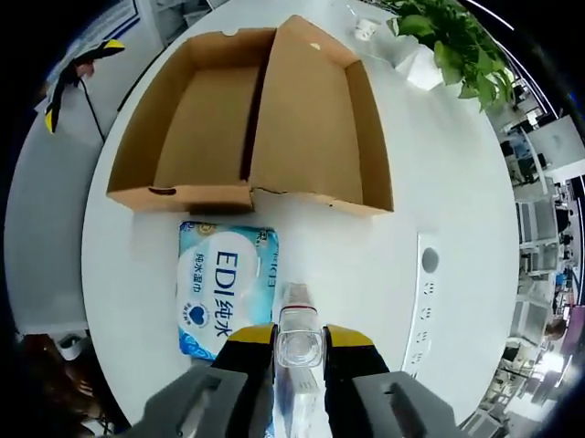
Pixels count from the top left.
1. How far is the wipes pack at [228, 288] to the white bench at [439, 182]? (Unit: millimetres) Number only.
367
2. What's the distance from my viewpoint to the spot at pixel [227, 85]? (Unit: millimetres) Number only.
228
3. How far would I have to move to get from the spot at pixel [452, 174] to the box at [251, 119] in a straight line? (Unit: millimetres) Number only.
386
